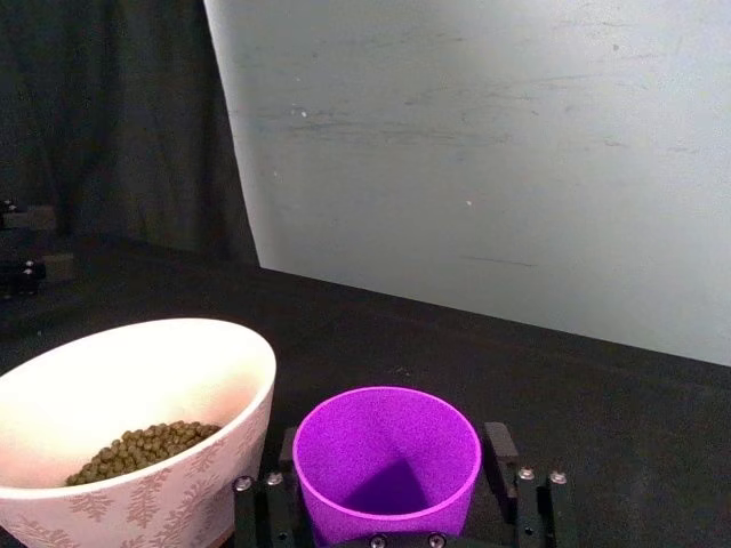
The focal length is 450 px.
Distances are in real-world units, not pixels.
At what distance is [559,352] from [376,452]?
0.800 feet

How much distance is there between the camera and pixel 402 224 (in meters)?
0.784

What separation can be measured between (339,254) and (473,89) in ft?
1.264

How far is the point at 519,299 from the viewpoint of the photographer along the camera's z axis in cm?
71.6

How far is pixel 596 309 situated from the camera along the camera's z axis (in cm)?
65.8

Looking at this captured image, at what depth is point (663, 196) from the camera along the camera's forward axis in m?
0.568

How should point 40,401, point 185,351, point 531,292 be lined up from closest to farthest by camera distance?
1. point 40,401
2. point 185,351
3. point 531,292

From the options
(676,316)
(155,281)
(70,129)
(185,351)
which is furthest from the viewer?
(70,129)

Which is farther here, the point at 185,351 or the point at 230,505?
the point at 185,351

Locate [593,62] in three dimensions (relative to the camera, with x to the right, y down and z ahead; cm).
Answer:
(28.8, -26.8, 56.1)

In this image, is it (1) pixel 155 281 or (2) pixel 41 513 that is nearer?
(2) pixel 41 513

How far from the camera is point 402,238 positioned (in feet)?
2.603

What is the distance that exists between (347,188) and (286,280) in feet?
1.099

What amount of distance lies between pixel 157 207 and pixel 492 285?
0.648 m

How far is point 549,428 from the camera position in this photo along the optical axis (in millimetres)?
279

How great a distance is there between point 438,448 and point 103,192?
87.1 centimetres

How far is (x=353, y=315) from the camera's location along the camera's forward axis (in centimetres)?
43.4

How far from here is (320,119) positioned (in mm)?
806

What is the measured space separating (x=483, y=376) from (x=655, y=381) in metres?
0.118

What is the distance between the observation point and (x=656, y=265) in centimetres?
59.8

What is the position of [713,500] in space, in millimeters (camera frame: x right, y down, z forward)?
(178, 115, 228)

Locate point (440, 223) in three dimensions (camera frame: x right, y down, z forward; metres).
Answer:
(0.125, -0.085, 0.745)
